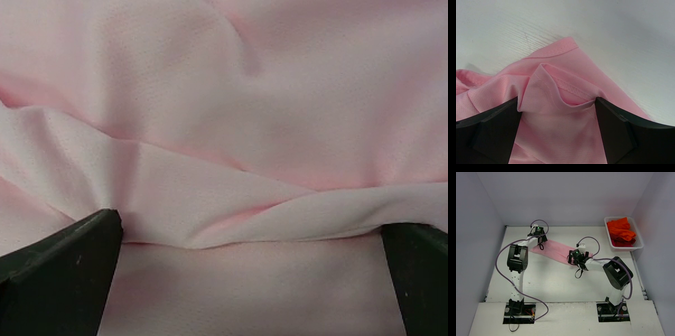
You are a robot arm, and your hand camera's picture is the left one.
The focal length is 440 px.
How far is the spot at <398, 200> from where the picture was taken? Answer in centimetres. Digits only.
13.6
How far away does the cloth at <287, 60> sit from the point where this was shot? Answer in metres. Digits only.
0.152
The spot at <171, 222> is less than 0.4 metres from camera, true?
yes
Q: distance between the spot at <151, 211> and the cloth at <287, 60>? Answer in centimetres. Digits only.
7.0
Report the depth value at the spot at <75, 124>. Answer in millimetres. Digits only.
158
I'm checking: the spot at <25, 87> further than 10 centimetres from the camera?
yes
